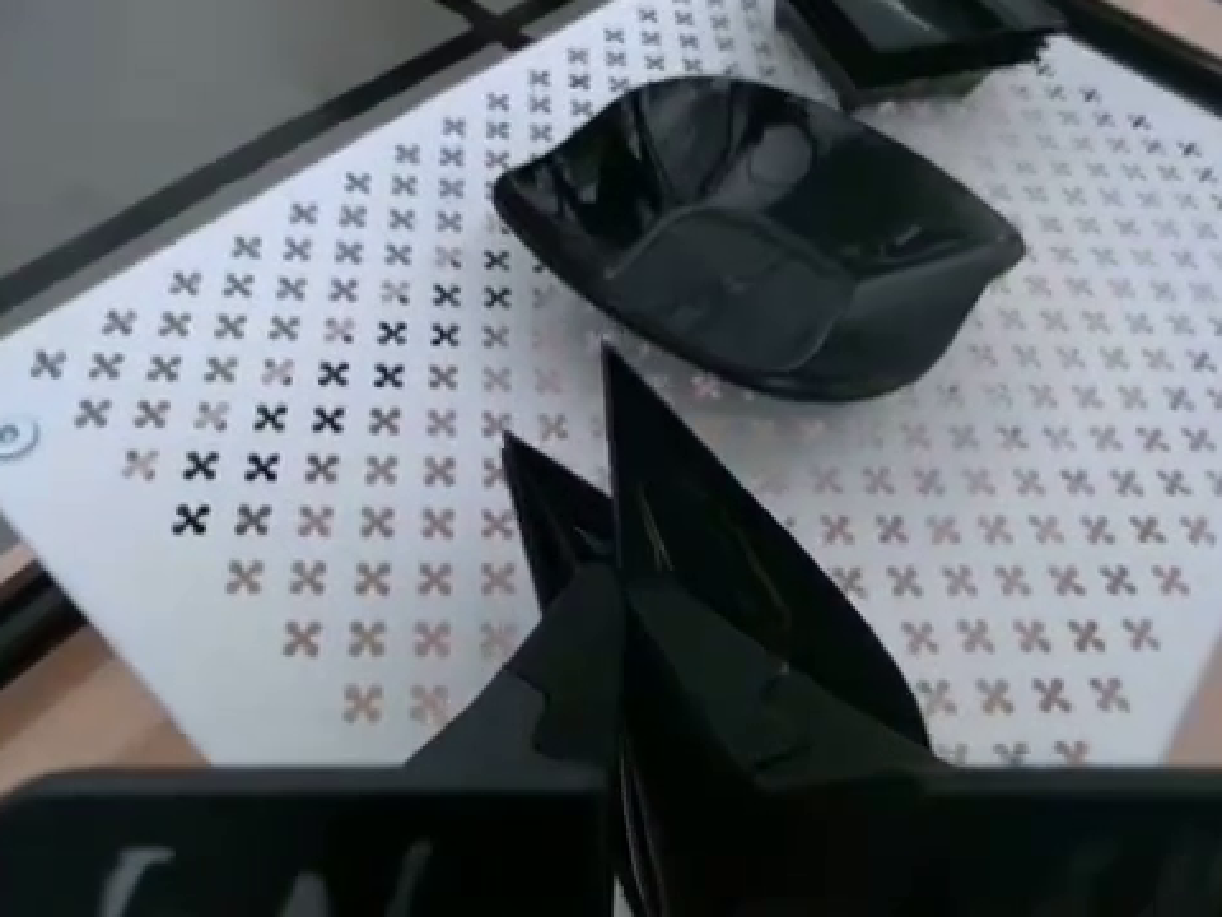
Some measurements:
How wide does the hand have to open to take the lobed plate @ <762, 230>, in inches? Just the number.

3.5

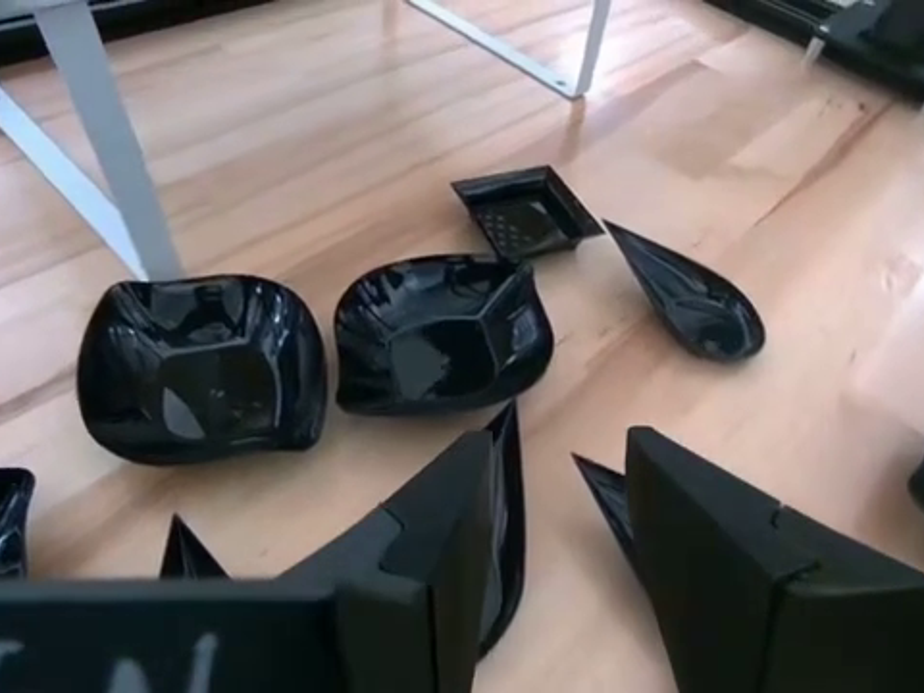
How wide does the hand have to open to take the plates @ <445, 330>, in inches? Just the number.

3.5

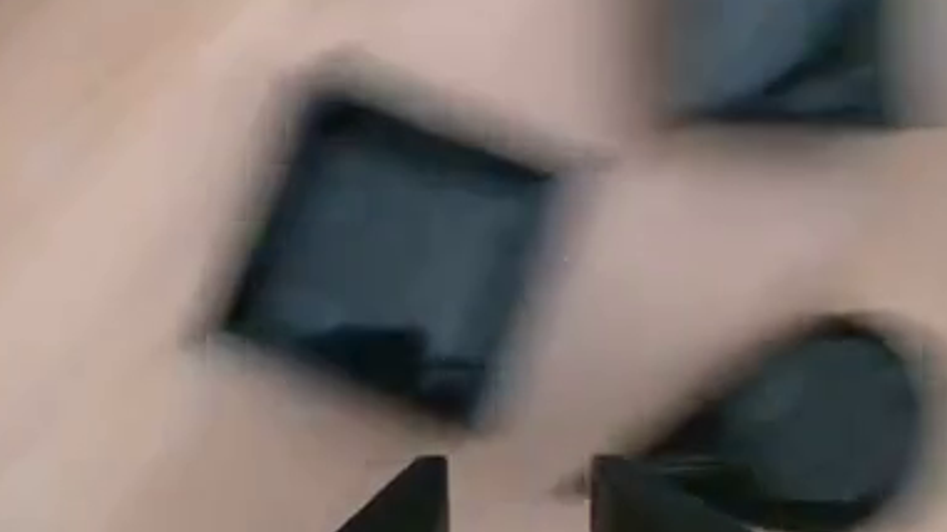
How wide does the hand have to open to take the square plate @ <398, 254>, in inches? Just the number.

2.4

